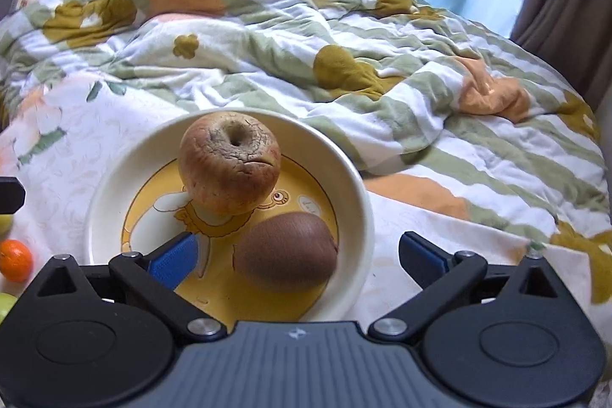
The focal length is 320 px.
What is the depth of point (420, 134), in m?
0.508
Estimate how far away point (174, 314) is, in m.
0.061
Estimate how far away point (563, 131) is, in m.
0.564
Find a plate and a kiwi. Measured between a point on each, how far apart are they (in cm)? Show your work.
Plate: at (141, 206), depth ≈ 22.3 cm
Kiwi: at (287, 252), depth ≈ 16.9 cm
Offset across the image ≈ 11.5 cm
Depth offset = 22.3 - 16.9 = 5.4 cm
Distance = √(offset across the image² + depth offset²) = √(11.5² + 5.4²) = 12.7 cm
